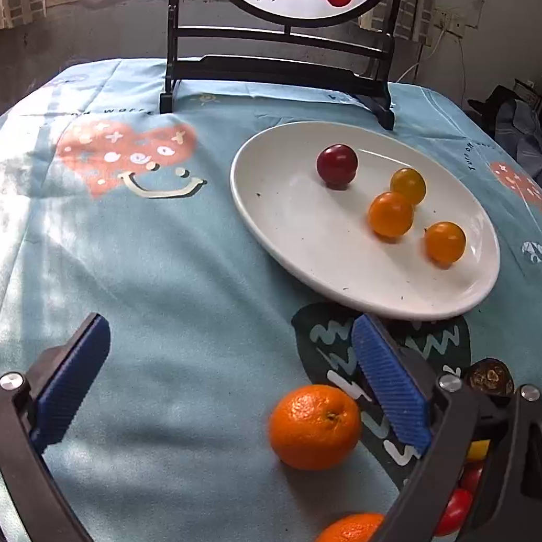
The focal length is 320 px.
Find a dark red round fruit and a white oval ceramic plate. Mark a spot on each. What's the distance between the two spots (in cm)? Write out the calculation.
Dark red round fruit: pixel (335, 162), depth ≈ 28.1 cm
White oval ceramic plate: pixel (315, 228), depth ≈ 25.7 cm
Gap in the image plane ≈ 6.6 cm
Depth gap = 28.1 − 25.7 = 2.4 cm
Distance = √(gap in the image plane² + depth gap²) = √(6.6² + 2.4²) = 7.0 cm
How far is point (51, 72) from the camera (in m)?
0.955
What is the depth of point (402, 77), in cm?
97.2
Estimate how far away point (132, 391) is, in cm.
15.6
